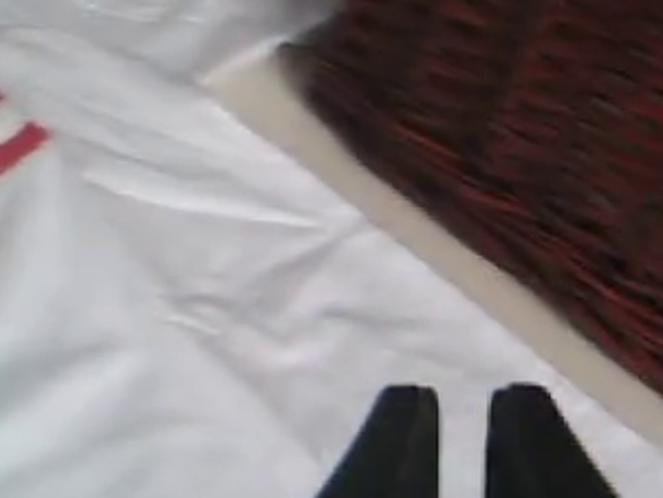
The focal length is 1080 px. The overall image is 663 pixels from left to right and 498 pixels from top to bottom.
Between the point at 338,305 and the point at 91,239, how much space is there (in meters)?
0.102

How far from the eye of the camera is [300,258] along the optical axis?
468 millimetres

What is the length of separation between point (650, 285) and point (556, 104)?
8.6cm

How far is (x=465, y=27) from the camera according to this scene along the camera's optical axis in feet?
1.391

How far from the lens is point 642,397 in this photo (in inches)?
18.09

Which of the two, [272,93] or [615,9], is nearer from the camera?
[615,9]

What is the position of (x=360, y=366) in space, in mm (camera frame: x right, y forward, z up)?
(12, 440, -47)

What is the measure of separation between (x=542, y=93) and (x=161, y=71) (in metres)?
0.199

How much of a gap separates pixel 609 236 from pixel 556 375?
64mm

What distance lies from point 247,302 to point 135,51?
158mm

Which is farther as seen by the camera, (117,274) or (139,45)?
(139,45)

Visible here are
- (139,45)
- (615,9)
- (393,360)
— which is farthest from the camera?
(139,45)

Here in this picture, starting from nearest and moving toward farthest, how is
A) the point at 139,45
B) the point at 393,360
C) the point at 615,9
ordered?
the point at 615,9 < the point at 393,360 < the point at 139,45

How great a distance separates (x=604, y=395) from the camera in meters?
0.456

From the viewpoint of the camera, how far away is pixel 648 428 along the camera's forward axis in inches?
17.68

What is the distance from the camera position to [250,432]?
0.410m

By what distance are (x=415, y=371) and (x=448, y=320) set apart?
3.1cm

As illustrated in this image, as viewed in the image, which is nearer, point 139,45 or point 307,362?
point 307,362

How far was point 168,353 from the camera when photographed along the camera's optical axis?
1.392ft

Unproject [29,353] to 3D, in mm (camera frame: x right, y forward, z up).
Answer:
(-107, 413, -37)

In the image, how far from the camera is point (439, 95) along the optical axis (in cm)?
45.5

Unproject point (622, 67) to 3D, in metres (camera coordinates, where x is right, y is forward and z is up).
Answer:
(0.105, 0.382, 0.066)

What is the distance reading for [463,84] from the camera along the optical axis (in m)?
0.442
